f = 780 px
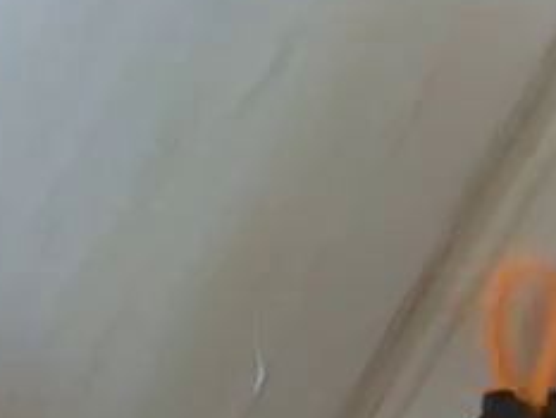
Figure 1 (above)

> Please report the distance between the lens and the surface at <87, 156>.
Around 12.5 centimetres.
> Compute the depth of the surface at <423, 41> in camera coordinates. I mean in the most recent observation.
Around 10.9 centimetres.
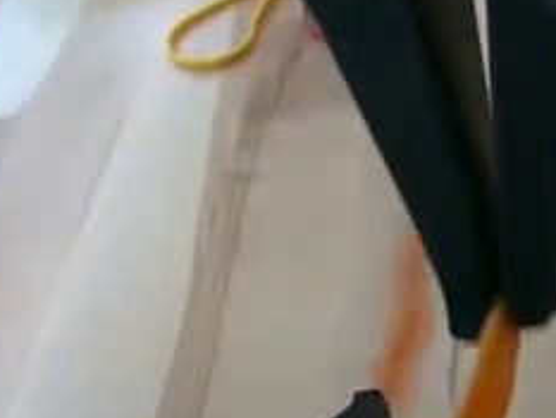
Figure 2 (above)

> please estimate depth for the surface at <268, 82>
Around 28.2 centimetres.
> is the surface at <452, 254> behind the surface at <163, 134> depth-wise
No.
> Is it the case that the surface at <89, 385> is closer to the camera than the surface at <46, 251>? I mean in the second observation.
Yes.
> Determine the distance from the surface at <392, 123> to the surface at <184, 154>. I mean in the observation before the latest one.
Around 3.1 centimetres.
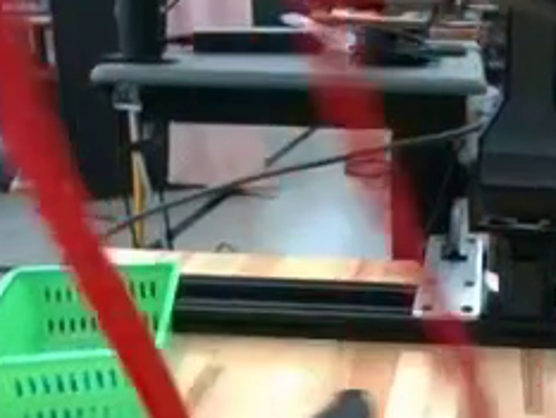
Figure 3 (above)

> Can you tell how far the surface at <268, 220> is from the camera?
Around 351.7 centimetres.
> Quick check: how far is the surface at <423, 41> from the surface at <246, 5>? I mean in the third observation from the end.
Around 2.5 centimetres.
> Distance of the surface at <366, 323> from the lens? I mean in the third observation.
Around 57.2 centimetres.
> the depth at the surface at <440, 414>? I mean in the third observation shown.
Around 46.5 centimetres.
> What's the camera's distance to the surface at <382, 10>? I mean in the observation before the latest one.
Around 8.7 centimetres.
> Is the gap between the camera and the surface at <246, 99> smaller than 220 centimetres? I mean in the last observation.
Yes.
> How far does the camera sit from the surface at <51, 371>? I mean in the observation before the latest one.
Around 22.4 centimetres.
